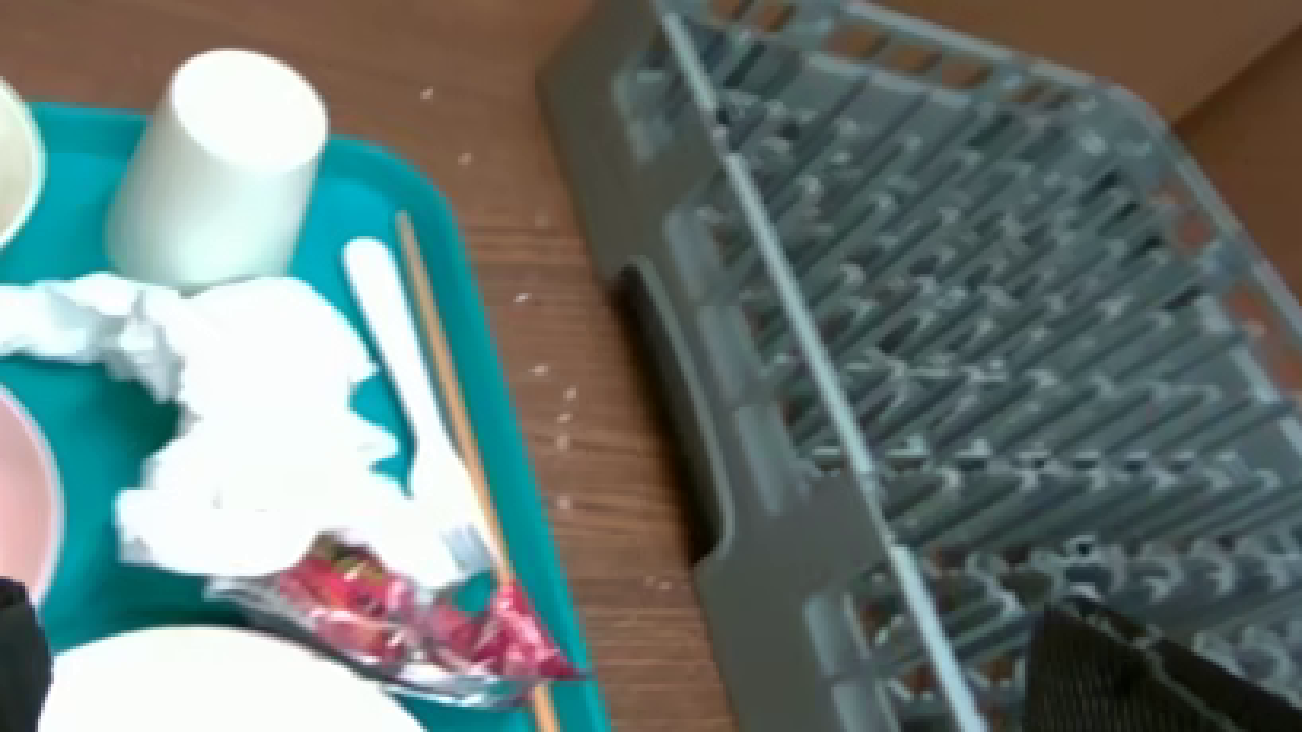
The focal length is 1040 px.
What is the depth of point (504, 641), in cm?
34.8
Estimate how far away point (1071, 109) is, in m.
0.782
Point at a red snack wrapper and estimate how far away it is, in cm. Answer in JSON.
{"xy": [466, 660], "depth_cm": 34.1}
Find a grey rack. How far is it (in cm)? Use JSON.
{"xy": [1020, 405], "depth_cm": 55.1}
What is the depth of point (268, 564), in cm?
32.1
